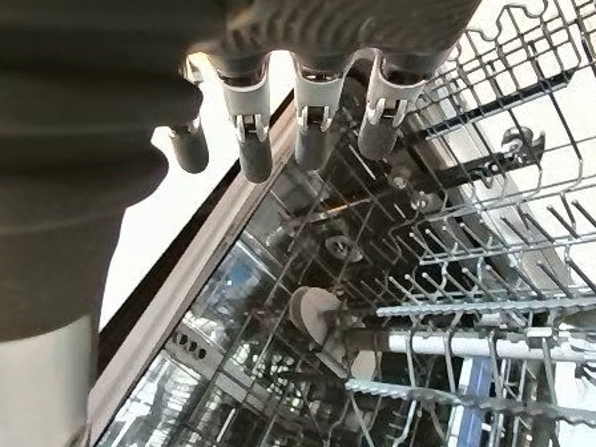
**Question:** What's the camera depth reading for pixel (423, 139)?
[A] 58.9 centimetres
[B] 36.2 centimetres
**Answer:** A

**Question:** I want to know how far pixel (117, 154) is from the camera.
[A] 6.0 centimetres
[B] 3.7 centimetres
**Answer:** A

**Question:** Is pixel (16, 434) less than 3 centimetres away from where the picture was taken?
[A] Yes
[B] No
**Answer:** B

